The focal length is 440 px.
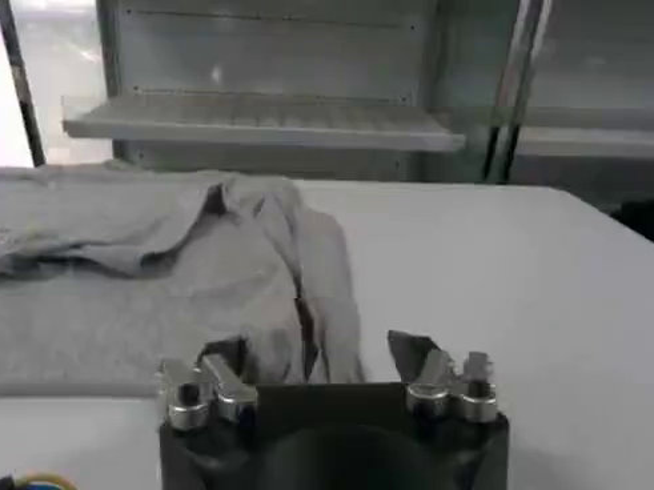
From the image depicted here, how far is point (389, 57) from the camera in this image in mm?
1299

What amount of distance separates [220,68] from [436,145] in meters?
0.67

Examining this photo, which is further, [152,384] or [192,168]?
[192,168]

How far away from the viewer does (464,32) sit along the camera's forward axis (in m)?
1.10

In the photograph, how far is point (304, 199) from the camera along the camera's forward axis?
0.45 metres

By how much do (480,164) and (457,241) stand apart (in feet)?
2.20

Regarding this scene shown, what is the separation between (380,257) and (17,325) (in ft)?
0.79

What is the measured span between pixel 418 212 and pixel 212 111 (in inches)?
32.17

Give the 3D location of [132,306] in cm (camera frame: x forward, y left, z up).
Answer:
(25.9, 11.7, -3.7)

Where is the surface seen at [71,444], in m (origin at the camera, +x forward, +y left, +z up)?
(0.176, 0.106, -0.083)

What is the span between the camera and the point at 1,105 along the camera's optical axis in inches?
58.48

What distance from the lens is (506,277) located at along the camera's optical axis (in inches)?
12.96

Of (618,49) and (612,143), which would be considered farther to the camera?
(618,49)

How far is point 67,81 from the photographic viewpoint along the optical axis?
1301mm

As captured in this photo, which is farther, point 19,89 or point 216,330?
point 19,89

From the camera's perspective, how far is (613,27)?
1.30m

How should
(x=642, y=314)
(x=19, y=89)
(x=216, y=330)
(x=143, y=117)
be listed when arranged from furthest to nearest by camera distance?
(x=143, y=117)
(x=19, y=89)
(x=642, y=314)
(x=216, y=330)

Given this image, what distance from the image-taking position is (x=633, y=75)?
1368 mm

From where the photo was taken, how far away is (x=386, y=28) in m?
1.26

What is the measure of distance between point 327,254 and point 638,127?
1.32m

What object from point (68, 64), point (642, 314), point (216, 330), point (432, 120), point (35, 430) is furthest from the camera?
point (68, 64)

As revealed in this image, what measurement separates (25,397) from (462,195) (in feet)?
1.41

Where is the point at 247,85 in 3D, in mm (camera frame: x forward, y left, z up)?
(1307, 238, 472)
